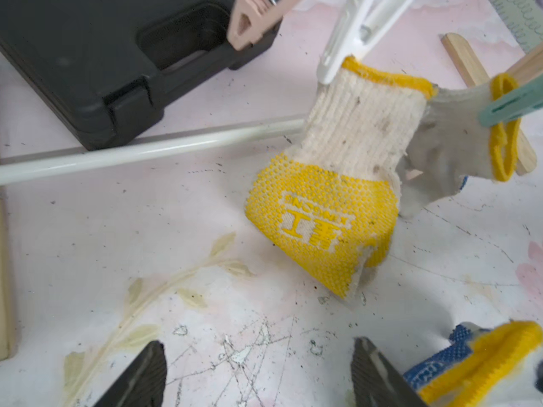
Input: is the yellow-patched glove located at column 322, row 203 down or up from the white clip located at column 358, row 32 in the frame
Output: down
Input: if the gripper shifts left, is it moving toward the yellow-patched glove? True or false?
Output: false
Input: Relative position in the image: is the black plastic case located at column 108, row 24 right or left of the white clip?
Output: left
